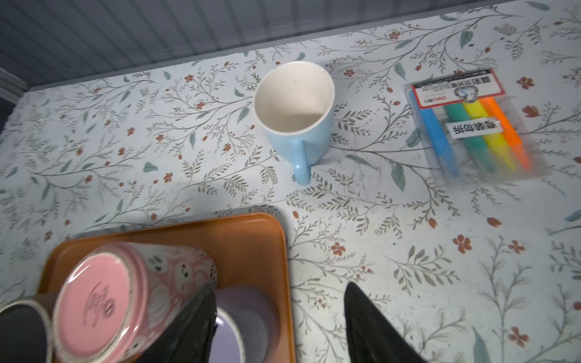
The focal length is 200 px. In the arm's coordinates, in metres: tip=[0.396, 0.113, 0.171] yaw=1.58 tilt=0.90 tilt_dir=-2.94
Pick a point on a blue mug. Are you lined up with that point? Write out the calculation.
Blue mug: at (295, 110)
Spot straight below the gripper: (308, 279)
Error right in the image: about -0.001 m
Error up in the image: about 0.186 m
Image right, in the arm's axes = (cos(yaw), sin(yaw)) = (cos(1.58), sin(1.58)) = (-0.009, 1.000)
Image up, in the arm's axes = (-sin(yaw), cos(yaw)) = (-1.000, -0.009)
Move = error right * image right + error up * image up = -0.001 * (-0.009, 1.000) + 0.186 * (-1.000, -0.009) = (-0.186, -0.003) m
Goal = tip + move = (0.396, 0.113) + (-0.186, -0.003) = (0.210, 0.110) m
Distance to move = sqrt((-0.186)^2 + (-0.003)^2) = 0.186 m
Lined up (within 0.02 m)? 0.186 >= 0.02, so no
